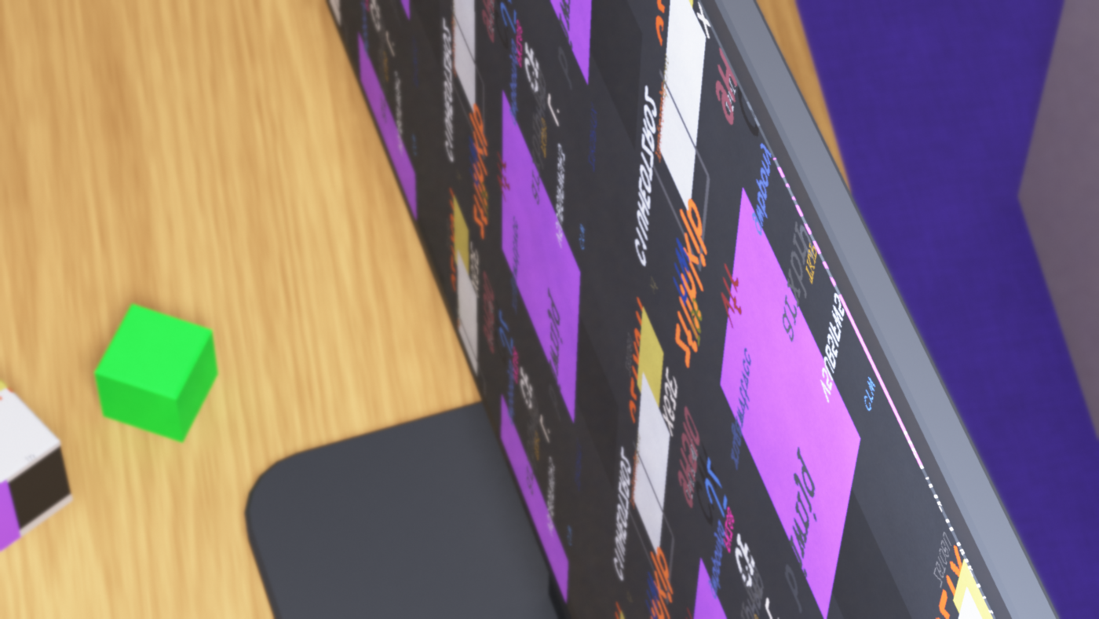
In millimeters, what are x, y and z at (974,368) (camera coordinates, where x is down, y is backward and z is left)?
(36, -1848, -255)

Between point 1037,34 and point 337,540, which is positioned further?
point 1037,34

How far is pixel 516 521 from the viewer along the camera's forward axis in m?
1.066

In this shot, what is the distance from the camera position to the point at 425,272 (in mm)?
1136

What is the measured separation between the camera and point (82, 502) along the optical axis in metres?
1.079

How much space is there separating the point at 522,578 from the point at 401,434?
0.072 meters

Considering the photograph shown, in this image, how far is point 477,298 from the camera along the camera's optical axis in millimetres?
972

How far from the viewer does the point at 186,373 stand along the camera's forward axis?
3.520 feet

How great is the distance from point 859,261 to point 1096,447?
4.148 feet

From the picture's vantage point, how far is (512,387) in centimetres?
95.5

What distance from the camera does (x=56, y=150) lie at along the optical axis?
1165 millimetres

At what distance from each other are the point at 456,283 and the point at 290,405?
126 millimetres

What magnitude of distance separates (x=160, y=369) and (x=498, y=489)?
12.5 centimetres

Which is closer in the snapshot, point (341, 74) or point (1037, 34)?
point (341, 74)

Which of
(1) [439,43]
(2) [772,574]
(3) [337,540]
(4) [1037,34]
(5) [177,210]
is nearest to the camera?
(2) [772,574]

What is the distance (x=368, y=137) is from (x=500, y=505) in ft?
0.575

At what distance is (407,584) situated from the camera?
1.051 m

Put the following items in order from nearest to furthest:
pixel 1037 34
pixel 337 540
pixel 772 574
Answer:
1. pixel 772 574
2. pixel 337 540
3. pixel 1037 34

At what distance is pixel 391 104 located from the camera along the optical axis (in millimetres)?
1032

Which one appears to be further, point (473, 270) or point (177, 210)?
point (177, 210)

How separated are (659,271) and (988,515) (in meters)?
0.187

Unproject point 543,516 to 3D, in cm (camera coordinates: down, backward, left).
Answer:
(6.5, -96.2, 0.2)

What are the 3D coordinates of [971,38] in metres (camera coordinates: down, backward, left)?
(-0.175, -1.991, -0.273)
